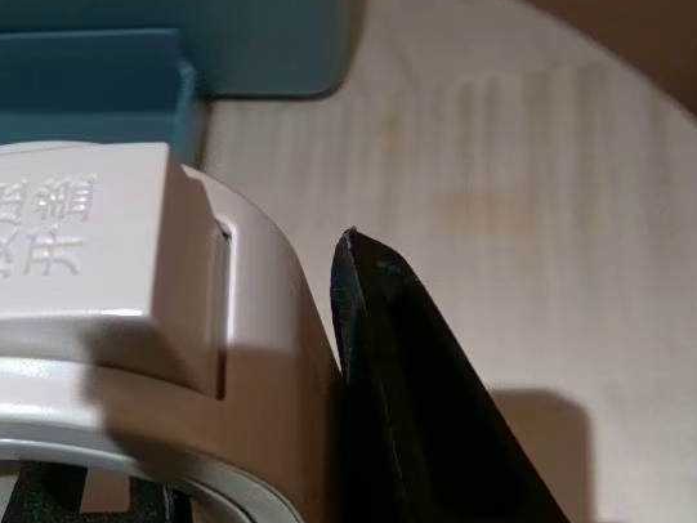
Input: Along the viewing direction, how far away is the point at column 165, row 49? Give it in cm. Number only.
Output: 31.9
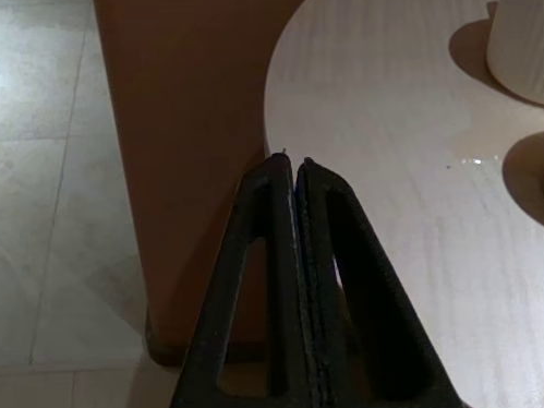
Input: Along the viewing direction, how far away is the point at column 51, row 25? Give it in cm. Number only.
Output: 204.9
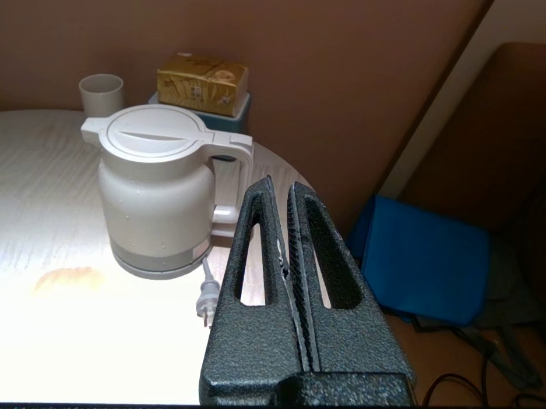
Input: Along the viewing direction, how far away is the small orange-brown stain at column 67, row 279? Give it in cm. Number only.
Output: 47.0
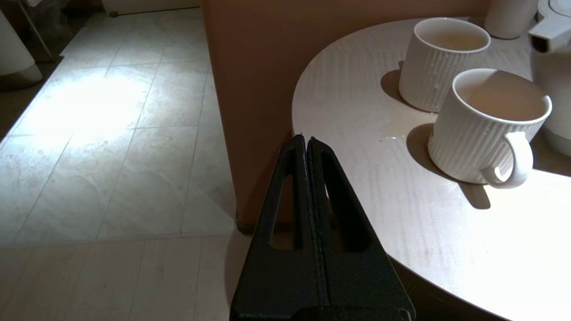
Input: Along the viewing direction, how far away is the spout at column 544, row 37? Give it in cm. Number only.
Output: 31.4
